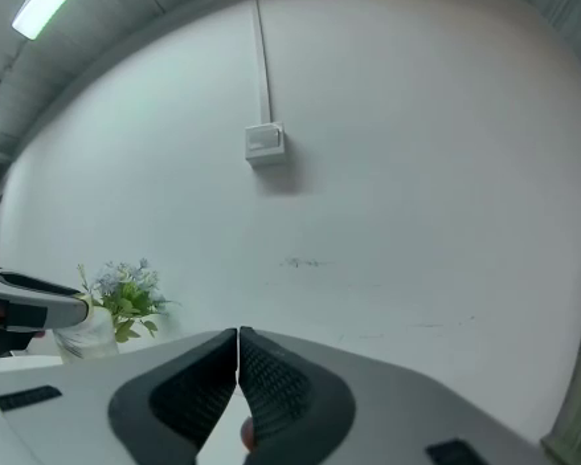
* **the spot at pixel (172, 273) distance from lens:** 424 millimetres.
* **range the spot at pixel (167, 298) to the spot at pixel (257, 160):** 397 millimetres.
* **depth reading for the spot at pixel (238, 213):** 424 millimetres.
* **farther target (the spot at pixel (257, 160), the spot at pixel (113, 188)):** The spot at pixel (113, 188).
* **real distance the spot at pixel (89, 313) to the spot at pixel (351, 212):** 430 millimetres.
* **range to the spot at pixel (167, 298):** 417 millimetres.
* **the spot at pixel (89, 313) or the spot at pixel (351, 212) in front:** The spot at pixel (89, 313).
